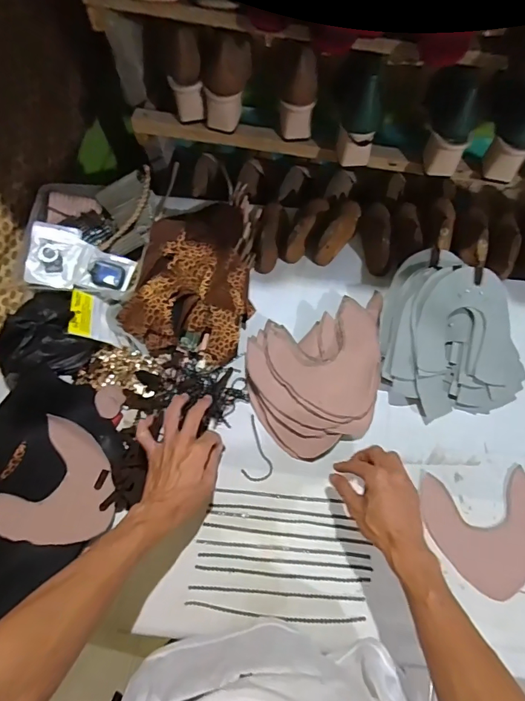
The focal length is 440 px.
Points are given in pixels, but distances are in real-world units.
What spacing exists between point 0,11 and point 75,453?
0.68 meters

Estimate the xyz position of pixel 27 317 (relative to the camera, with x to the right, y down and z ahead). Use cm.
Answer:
(-34.8, -4.9, 65.3)

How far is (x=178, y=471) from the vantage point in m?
0.54

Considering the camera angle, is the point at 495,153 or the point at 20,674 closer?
the point at 20,674

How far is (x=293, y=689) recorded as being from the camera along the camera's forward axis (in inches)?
15.00

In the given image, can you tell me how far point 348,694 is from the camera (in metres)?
0.38

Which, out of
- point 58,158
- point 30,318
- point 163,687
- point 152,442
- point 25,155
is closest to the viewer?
point 163,687

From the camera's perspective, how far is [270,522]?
628 millimetres

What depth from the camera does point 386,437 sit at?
25.78 inches

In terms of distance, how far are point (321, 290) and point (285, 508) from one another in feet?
1.17

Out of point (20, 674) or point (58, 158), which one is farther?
point (58, 158)

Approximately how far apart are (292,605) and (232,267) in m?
0.48

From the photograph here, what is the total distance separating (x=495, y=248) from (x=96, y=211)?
2.217 ft

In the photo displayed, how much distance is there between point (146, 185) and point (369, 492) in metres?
0.56

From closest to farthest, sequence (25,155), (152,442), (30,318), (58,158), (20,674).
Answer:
1. (20,674)
2. (152,442)
3. (30,318)
4. (25,155)
5. (58,158)

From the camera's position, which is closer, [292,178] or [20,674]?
[20,674]

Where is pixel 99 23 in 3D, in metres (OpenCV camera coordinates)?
(-0.207, -0.415, 0.560)

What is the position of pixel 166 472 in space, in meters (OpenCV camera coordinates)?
(-0.117, 0.149, 0.538)

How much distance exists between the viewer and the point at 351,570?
60.3 centimetres

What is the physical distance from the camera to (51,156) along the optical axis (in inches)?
34.12

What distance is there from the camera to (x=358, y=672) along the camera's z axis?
492mm

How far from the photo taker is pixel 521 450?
655 mm

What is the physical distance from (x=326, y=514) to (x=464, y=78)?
624mm
